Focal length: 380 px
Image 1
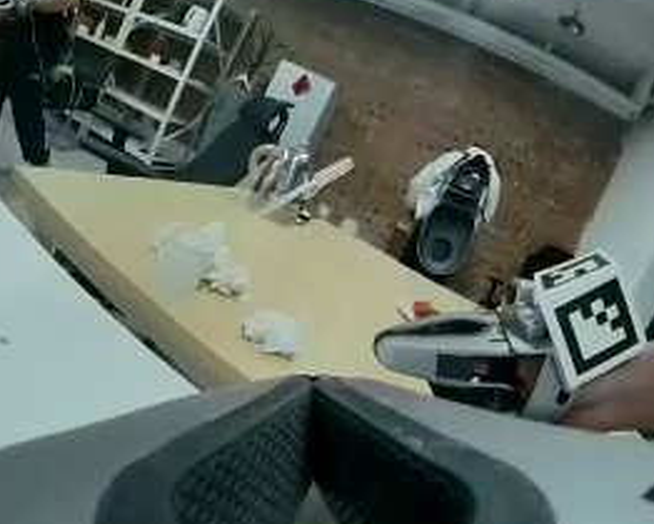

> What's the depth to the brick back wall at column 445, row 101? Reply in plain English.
In camera coordinates, the brick back wall at column 445, row 101 has a depth of 3.21 m.
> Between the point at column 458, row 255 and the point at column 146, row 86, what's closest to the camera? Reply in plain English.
When the point at column 458, row 255 and the point at column 146, row 86 are compared by distance to the camera, the closer is the point at column 458, row 255.
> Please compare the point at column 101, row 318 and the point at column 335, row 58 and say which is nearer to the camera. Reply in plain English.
Comparing how far the point at column 101, row 318 and the point at column 335, row 58 are from the camera, the nearer is the point at column 101, row 318.
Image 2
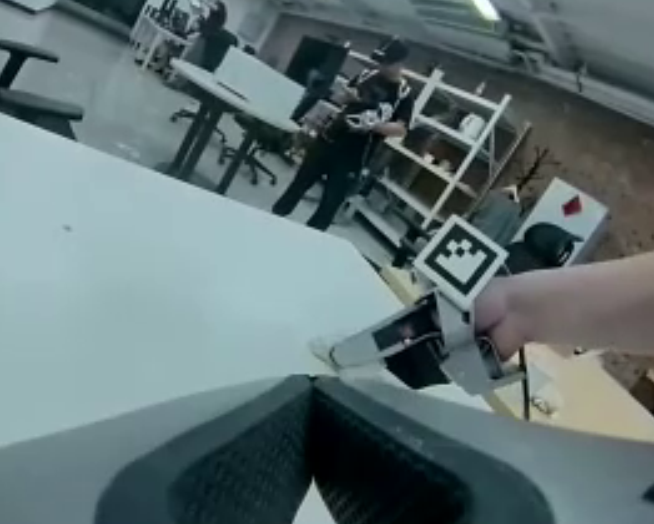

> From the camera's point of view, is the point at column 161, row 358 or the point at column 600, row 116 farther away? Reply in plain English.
Given the point at column 600, row 116 and the point at column 161, row 358, the farther one from the lens is the point at column 600, row 116.
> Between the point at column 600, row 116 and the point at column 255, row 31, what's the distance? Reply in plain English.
Measured point to point, the point at column 600, row 116 and the point at column 255, row 31 are 4.89 m apart.
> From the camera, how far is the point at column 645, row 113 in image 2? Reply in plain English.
The point at column 645, row 113 in image 2 appears at a camera distance of 2.69 m.
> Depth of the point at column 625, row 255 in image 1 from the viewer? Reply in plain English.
Seen from the camera, the point at column 625, row 255 in image 1 lies at a depth of 2.38 m.
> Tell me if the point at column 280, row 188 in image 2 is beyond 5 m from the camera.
no
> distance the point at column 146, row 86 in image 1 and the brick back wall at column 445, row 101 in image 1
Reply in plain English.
The brick back wall at column 445, row 101 in image 1 lies at a distance from the point at column 146, row 86 in image 1 of about 3.05 m.
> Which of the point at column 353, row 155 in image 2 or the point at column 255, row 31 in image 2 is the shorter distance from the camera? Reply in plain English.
In the comparison between the point at column 353, row 155 in image 2 and the point at column 255, row 31 in image 2, the closer to the camera is the point at column 353, row 155 in image 2.
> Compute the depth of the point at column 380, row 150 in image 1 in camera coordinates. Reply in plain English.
The camera's distance to the point at column 380, row 150 in image 1 comes out to 3.37 m.
